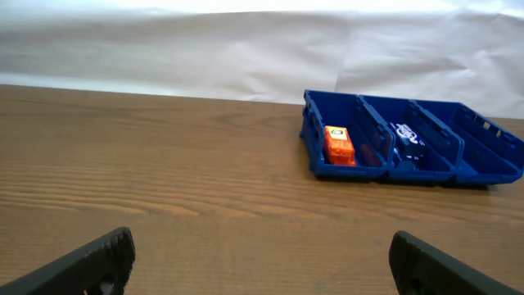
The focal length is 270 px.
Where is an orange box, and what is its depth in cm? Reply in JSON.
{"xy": [339, 147], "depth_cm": 39.3}
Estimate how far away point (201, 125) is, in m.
0.507
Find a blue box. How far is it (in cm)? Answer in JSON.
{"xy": [473, 156], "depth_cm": 43.9}
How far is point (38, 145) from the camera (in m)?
0.409
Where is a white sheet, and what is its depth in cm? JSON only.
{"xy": [246, 50], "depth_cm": 56.3}
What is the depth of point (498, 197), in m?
0.395
